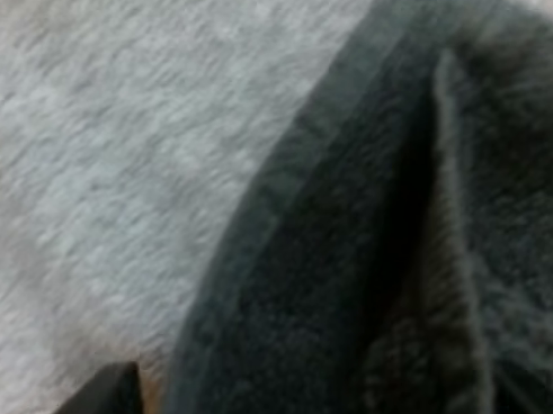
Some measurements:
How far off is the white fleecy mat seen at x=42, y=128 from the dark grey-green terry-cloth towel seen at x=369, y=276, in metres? 0.077 m
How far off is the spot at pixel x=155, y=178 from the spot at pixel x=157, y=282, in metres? 0.023 m
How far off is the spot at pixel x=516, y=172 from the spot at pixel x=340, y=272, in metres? 0.039 m
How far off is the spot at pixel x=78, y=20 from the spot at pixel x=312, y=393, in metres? 0.093 m
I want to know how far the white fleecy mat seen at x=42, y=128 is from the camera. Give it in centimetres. 14.7 cm
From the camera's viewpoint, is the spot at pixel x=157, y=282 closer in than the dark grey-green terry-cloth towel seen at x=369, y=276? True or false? false
